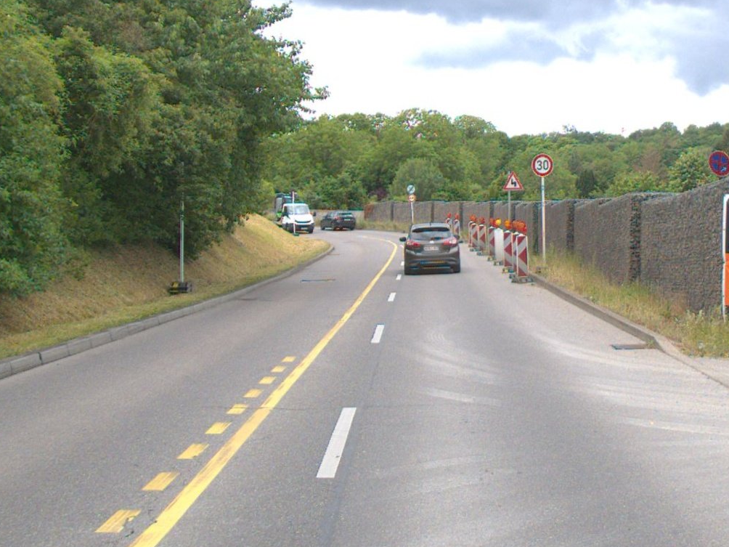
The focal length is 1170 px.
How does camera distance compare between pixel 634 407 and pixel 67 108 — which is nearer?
pixel 634 407

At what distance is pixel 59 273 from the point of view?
20603mm

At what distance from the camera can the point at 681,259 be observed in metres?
18.3

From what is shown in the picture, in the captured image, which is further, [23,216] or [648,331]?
[23,216]

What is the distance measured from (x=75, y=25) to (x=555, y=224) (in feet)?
54.0

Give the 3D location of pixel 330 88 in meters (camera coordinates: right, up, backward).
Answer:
(-0.94, 4.94, -32.82)

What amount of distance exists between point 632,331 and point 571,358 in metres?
3.12

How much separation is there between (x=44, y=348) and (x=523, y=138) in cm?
1961

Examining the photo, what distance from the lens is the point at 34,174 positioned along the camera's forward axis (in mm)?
16326

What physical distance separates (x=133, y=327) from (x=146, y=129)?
6728mm

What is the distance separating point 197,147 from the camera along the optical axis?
25577mm

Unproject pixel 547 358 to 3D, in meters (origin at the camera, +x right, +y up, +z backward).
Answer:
(2.20, -0.97, -14.01)

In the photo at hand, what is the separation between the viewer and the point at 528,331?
1748 centimetres

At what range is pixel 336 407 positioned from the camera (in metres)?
10.5

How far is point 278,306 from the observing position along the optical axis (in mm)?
24770

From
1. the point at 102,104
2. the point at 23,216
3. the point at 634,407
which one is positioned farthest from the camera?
the point at 102,104

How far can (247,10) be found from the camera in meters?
31.7

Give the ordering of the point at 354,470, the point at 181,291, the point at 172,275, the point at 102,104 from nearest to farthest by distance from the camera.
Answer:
the point at 354,470, the point at 102,104, the point at 181,291, the point at 172,275

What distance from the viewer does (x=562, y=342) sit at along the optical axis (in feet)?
51.7

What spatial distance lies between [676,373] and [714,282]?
4106 mm

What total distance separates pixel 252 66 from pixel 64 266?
352 inches

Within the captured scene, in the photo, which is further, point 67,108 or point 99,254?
point 99,254

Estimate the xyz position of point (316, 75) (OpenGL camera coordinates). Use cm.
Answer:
(-133, 523, -3261)
